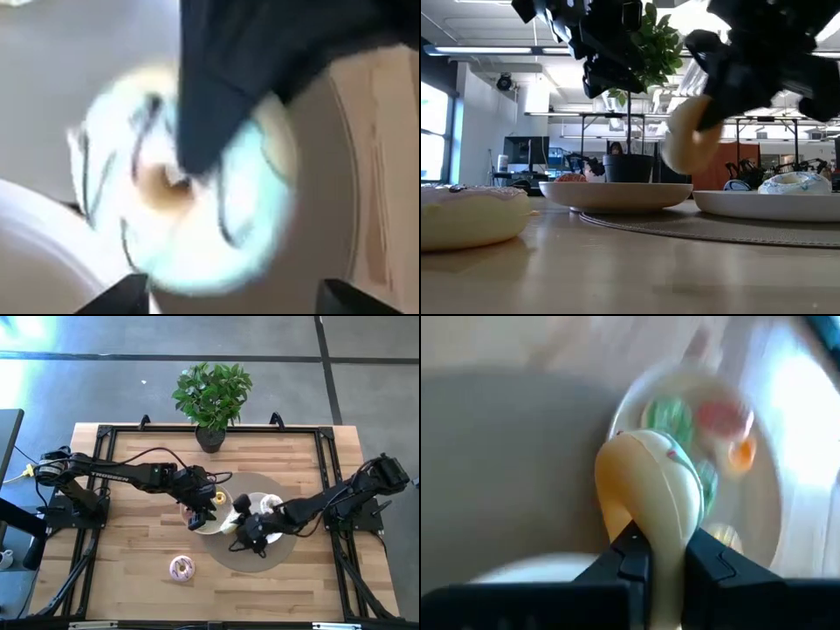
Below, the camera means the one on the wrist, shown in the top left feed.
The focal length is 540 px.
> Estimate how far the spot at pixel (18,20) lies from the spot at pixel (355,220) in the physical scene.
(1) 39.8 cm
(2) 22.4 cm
(2) 22.4 cm
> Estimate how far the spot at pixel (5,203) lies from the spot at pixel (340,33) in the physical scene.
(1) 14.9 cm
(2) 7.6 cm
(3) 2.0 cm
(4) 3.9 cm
(1) 14.9 cm
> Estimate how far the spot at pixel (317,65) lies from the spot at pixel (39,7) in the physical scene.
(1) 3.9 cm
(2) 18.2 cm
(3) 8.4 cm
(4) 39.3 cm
(2) 18.2 cm
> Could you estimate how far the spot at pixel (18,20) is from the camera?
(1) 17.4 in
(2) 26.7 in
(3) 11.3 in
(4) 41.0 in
(3) 11.3 in
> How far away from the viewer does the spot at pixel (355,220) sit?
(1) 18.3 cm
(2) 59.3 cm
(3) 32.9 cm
(3) 32.9 cm
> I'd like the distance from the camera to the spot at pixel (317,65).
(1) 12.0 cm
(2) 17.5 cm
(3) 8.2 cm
(2) 17.5 cm
